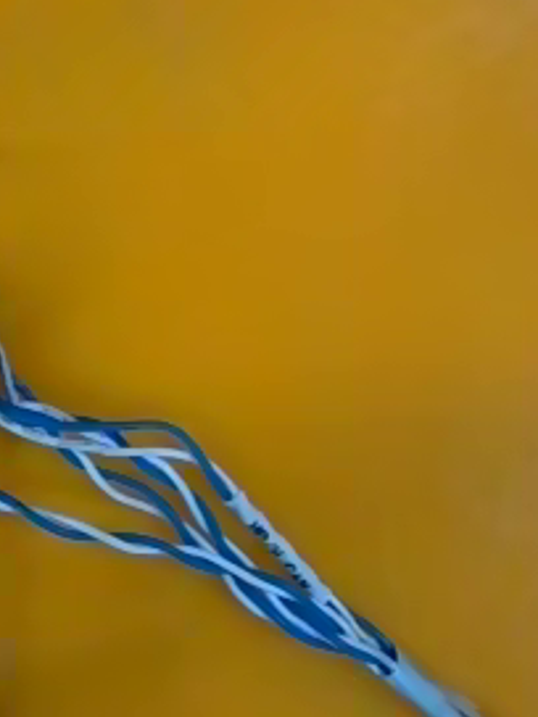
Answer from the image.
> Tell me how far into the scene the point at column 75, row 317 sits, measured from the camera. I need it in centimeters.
12.6 centimeters.
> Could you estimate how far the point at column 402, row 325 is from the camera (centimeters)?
13.4 centimeters.
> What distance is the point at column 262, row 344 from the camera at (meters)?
0.131 meters.
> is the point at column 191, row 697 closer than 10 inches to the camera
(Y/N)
Y.
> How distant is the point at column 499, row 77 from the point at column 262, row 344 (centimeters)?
4.3 centimeters.
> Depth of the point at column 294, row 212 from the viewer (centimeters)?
12.7 centimeters.
